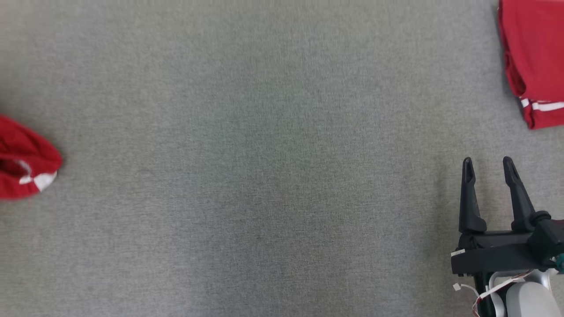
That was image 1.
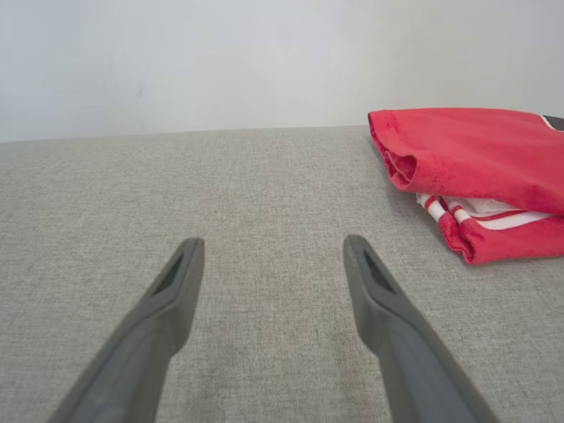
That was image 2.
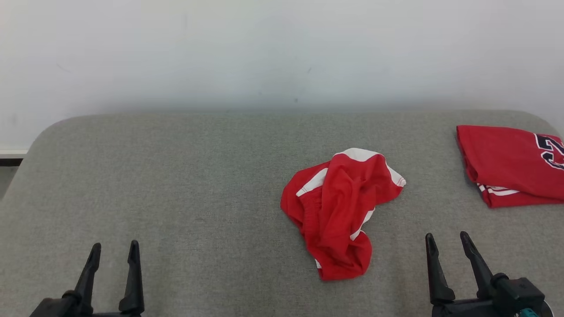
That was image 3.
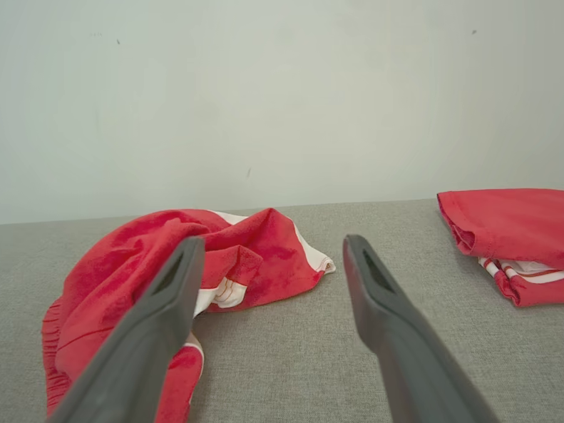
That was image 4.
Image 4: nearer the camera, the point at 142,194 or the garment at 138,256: the garment at 138,256
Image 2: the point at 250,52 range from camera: 49.8 centimeters
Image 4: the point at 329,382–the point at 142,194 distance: 60.0 centimeters
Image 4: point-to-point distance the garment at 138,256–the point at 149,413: 18.1 centimeters
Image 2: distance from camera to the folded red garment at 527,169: 21.6 centimeters
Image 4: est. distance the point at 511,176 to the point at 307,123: 37.8 centimeters
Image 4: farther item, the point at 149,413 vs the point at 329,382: the point at 329,382
